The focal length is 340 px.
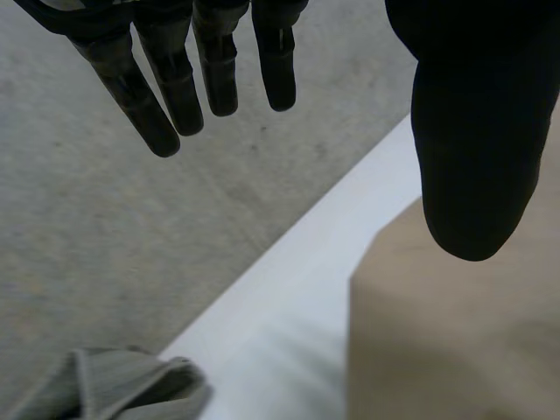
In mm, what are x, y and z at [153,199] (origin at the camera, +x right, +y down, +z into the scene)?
(-190, -21, 511)

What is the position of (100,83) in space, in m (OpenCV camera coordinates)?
(-0.251, -0.180, 0.473)

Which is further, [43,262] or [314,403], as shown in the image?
[43,262]

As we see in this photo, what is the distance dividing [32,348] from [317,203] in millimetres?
488

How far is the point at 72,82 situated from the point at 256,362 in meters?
0.430

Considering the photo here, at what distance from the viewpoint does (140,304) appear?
50.7 cm

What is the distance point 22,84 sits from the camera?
16.92 inches

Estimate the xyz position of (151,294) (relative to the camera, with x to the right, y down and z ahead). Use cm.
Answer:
(-19.3, 12.2, 51.4)

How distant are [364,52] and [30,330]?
753 mm

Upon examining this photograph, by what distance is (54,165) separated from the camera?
0.452 meters

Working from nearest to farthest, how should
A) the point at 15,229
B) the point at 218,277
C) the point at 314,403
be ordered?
the point at 314,403 → the point at 15,229 → the point at 218,277

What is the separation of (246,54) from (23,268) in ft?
1.507

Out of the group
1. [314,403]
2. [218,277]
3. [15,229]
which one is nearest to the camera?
[314,403]

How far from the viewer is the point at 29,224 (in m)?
0.441

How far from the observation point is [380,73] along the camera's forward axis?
29.04 inches

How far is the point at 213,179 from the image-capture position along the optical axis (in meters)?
0.556

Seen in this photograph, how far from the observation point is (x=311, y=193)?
2.138 feet

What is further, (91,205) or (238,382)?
(91,205)

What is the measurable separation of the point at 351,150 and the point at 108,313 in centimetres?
51.8

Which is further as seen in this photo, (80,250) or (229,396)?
(80,250)

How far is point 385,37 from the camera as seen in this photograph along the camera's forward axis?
74.5 cm

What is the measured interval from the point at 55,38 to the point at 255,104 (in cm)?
29.2

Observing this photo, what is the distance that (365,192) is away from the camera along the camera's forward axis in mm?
610
